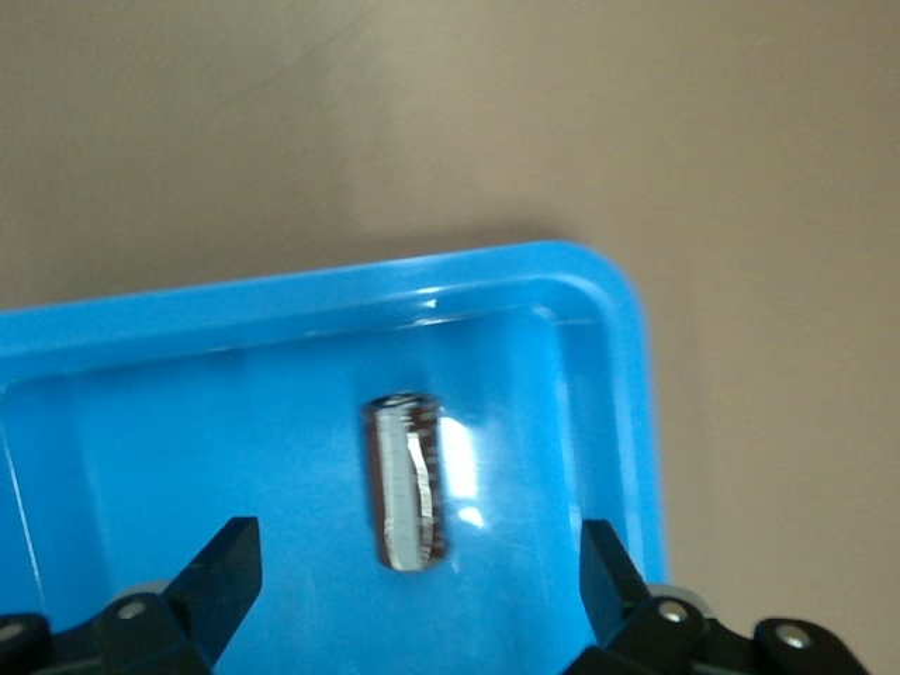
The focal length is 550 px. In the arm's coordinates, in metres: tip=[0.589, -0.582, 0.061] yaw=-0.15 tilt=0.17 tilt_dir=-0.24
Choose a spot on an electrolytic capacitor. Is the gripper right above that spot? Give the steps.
Electrolytic capacitor: at (401, 421)
Going straight down, the gripper lands at: (410, 506)
Error right in the picture ≈ -0.002 m
Error up in the picture ≈ 0.032 m
Picture right, in the arm's axes = (cos(yaw), sin(yaw)) = (cos(-0.15), sin(-0.15)) = (0.989, -0.149)
Picture up, in the arm's axes = (-sin(yaw), cos(yaw)) = (0.149, 0.989)
Move = error right * picture right + error up * picture up = -0.002 * (0.989, -0.149) + 0.032 * (0.149, 0.989) = (0.003, 0.032) m
Target = tip + move = (0.589, -0.582) + (0.003, 0.032) = (0.592, -0.550) m
Distance to move = sqrt(0.003^2 + 0.032^2) = 0.032 m
Lined up (within 0.02 m)? 0.032 >= 0.02, so no
